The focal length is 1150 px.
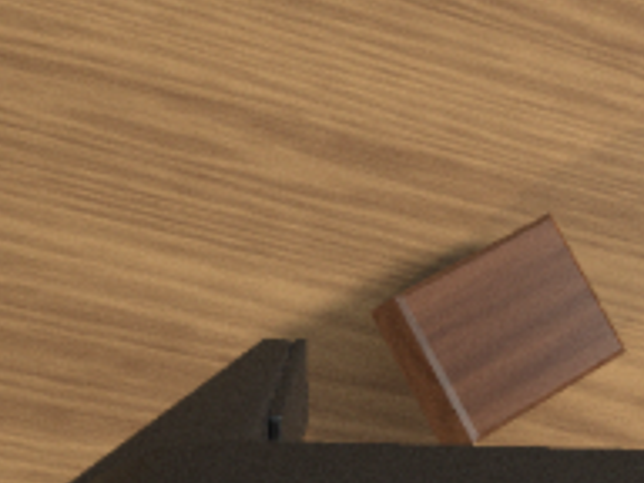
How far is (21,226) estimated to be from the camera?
23.6cm

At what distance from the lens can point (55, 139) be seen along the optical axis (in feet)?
0.789

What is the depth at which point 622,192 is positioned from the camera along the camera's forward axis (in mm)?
258

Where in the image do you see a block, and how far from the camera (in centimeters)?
(498, 333), 22.0 centimeters

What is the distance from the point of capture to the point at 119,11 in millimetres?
248

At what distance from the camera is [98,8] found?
9.73 inches
